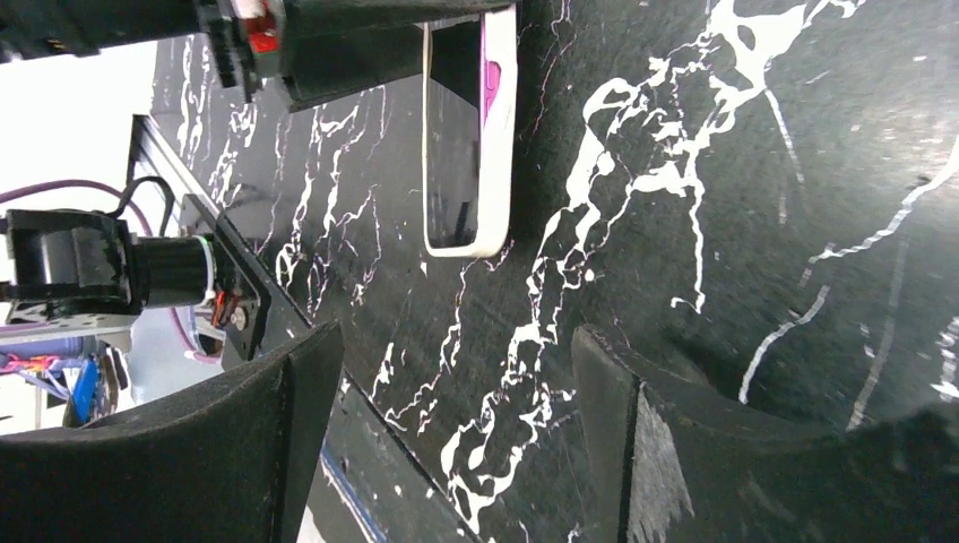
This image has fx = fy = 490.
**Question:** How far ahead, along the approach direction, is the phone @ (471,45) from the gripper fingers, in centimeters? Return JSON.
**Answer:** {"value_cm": 10.6}

